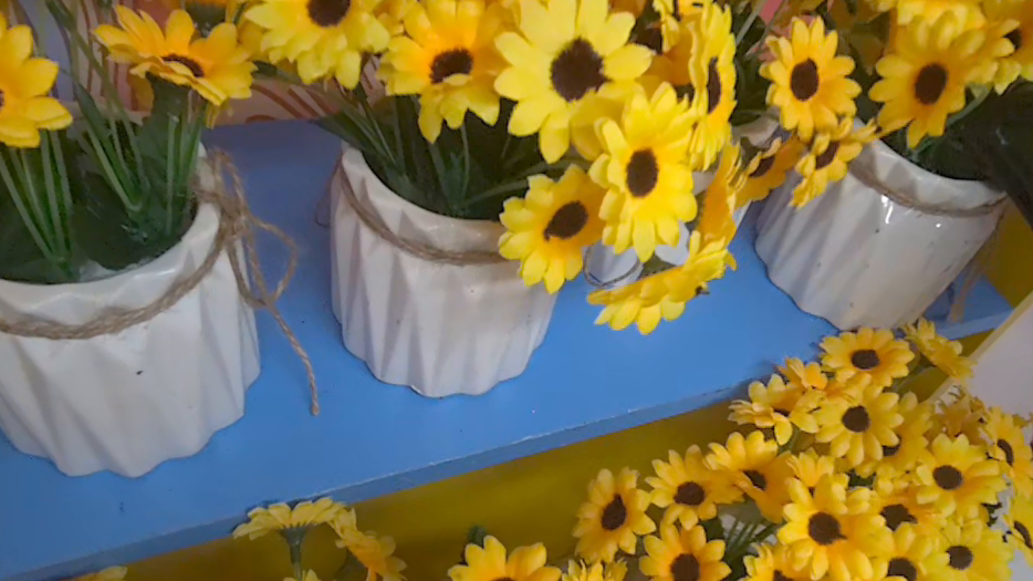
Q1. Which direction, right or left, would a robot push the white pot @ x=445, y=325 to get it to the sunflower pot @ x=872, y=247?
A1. right

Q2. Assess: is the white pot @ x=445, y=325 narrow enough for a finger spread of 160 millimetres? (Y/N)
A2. Y

